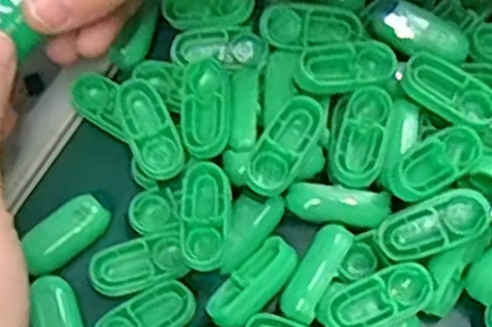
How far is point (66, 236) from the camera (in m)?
0.265
